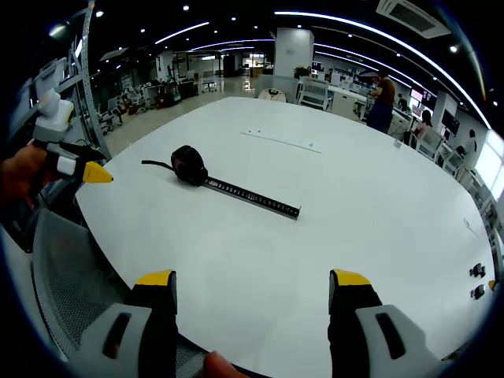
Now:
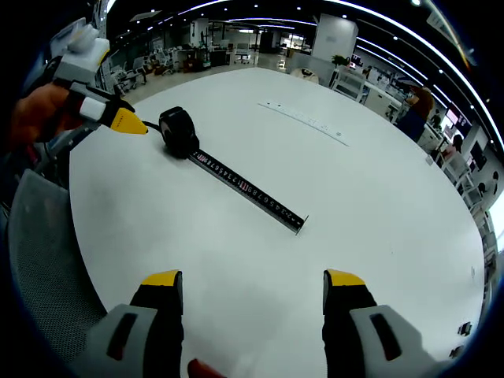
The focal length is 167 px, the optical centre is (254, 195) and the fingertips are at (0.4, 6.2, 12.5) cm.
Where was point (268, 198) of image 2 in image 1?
[271, 200]
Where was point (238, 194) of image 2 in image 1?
[247, 204]
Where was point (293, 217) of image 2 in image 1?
[291, 209]
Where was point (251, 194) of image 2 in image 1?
[258, 201]
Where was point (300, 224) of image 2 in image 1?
[297, 213]
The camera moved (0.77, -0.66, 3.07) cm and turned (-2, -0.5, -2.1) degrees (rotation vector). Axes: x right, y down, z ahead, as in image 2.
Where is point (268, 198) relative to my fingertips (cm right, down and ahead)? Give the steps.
In image 1: (271, 200)
Lens distortion: small
Without the rotation = (271, 200) rotated by (2, 0.5, 2.1) degrees = (272, 195)
Shift in x = 272 - 268 = 4 px, too small to triangulate
Depth ≈ 30.9 cm
Right of the camera = (x - centre x) · depth / focal length = (268 - 254) · 30.9 / 167 = 2.6 cm
Down from the camera = (y - centre y) · depth / focal length = (198 - 195) · 30.9 / 167 = 0.6 cm
From the fingertips = (right, down, depth) - fingertips = (2.6, 0.6, 30.9) - (0.4, 6.2, 12.5) = (2.2, -5.6, 18.4) cm
Would the fingertips close on that exact spot? no
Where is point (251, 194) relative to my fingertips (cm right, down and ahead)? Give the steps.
In image 1: (258, 201)
Lens distortion: small
Without the rotation = (258, 201) rotated by (2, 0.5, 2.1) degrees = (259, 195)
Shift in x = 259 - 251 = 8 px, too small to triangulate
Depth ≈ 31.5 cm
Right of the camera = (x - centre x) · depth / focal length = (251 - 254) · 31.5 / 167 = -0.6 cm
Down from the camera = (y - centre y) · depth / focal length = (194 - 195) · 31.5 / 167 = -0.2 cm
From the fingertips = (right, down, depth) - fingertips = (-0.6, -0.2, 31.5) - (0.4, 6.2, 12.5) = (-1.0, -6.4, 19.0) cm
Would the fingertips close on that exact spot? no
